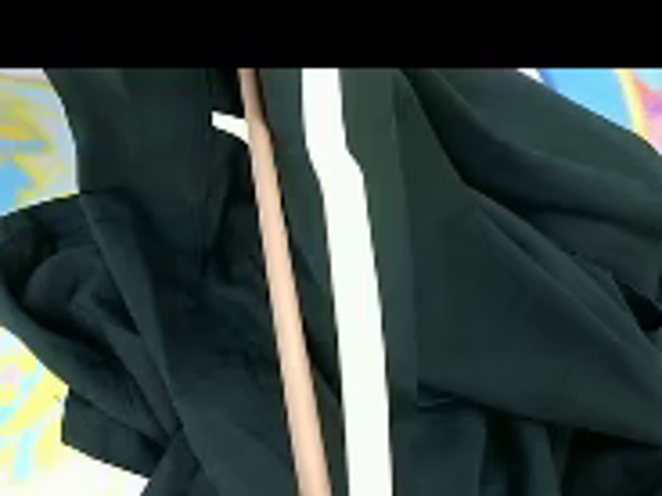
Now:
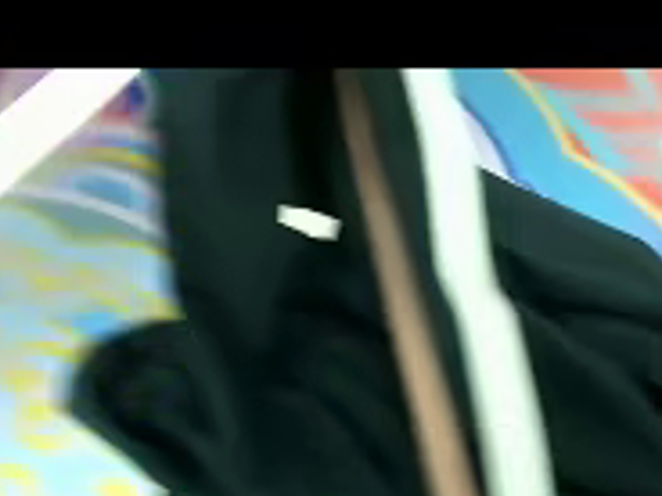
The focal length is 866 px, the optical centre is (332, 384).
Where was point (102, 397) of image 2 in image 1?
[2, 277]
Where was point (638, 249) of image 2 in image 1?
[635, 143]
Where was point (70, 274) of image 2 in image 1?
out of view
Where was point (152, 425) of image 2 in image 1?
[61, 314]
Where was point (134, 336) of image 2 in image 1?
[45, 208]
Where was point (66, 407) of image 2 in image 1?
out of view
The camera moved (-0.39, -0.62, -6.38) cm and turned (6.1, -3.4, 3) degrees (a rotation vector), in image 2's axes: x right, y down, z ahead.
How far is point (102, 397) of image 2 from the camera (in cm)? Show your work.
Match in image 1: (2, 277)
Lens distortion: small
With the camera's turn undone = (2, 277) rotated by (-6.1, 3.4, -3) degrees = (59, 387)
Shift in x = 59 - 102 = -43 px
Pixels from centre = 59 - 332 = -273 px
Depth = (focal length * move right - pixels from centre * move ahead) / shift = (866 * (-0.39) - (-273) * (-6.38)) / (-43) = (-337.74 - 1741.74) / (-43) = -2079.48 / (-43) = 48.4 cm
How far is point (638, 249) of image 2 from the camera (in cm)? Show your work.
Match in image 1: (635, 143)
Lens distortion: small
With the camera's turn undone = (635, 143) rotated by (-6.1, 3.4, -3) degrees = (675, 219)
Shift in x = 675 - 638 = 37 px
Pixels from centre = 675 - 332 = 343 px
Depth = (focal length * move right - pixels from centre * move ahead) / shift = (866 * (-0.39) - 343 * (-6.38)) / 37 = (-337.74 - (-2188.34)) / 37 = 1850.6 / 37 = 50.0 cm
